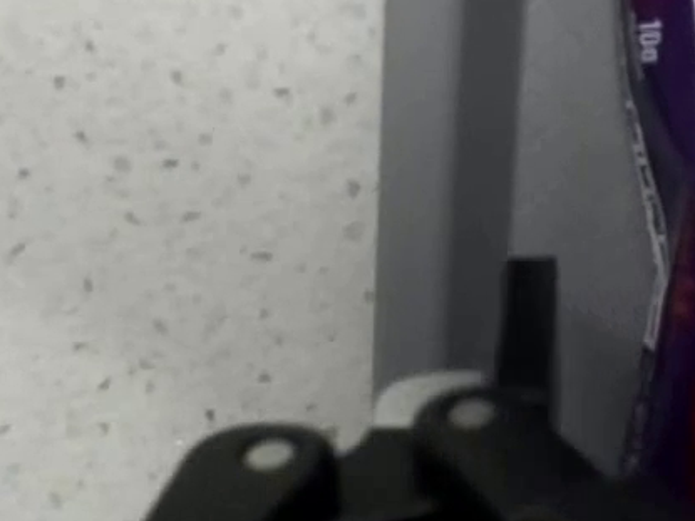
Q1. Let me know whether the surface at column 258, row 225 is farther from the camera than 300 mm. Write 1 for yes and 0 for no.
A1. 0

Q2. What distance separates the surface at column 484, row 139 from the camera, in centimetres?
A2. 19.8

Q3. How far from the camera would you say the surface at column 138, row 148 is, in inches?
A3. 8.7

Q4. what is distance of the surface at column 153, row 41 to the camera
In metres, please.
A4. 0.214

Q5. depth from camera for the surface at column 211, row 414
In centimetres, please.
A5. 23.2

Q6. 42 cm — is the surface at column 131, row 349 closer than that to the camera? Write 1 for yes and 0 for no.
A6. 1

